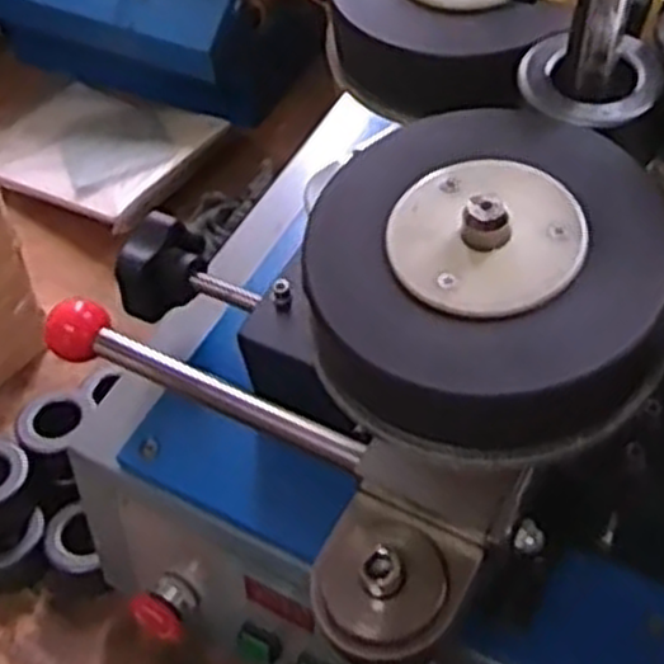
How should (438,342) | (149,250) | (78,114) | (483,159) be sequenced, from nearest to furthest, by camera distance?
1. (438,342)
2. (483,159)
3. (149,250)
4. (78,114)

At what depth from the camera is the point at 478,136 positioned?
38.1 centimetres

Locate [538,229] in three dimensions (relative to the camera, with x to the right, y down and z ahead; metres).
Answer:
(0.074, -0.037, 0.350)

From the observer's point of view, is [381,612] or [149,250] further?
[149,250]

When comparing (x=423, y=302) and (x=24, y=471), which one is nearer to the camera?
(x=423, y=302)

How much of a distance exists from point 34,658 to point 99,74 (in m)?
0.682

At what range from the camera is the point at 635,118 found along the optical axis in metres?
0.384

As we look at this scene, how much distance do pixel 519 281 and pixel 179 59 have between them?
28.82 inches

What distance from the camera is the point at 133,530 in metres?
0.673

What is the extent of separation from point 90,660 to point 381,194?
46.4 centimetres

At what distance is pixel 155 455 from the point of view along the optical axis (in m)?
0.581

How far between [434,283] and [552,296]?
0.041m

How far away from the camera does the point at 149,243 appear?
575mm

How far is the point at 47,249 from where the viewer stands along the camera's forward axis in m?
0.987

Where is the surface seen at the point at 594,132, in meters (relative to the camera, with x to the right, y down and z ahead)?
(0.102, -0.077, 0.377)

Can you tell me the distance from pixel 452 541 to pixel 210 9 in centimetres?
70.8

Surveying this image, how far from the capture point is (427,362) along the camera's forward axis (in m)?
0.326

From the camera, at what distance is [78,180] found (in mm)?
989

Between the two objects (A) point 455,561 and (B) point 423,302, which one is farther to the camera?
(A) point 455,561

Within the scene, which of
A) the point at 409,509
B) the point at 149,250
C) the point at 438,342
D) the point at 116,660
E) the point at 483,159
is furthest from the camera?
the point at 116,660

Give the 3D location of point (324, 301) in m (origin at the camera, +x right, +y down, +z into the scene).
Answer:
(-0.003, -0.011, 0.343)

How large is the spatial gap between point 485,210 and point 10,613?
531 millimetres

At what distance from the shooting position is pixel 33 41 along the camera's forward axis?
1.207 metres
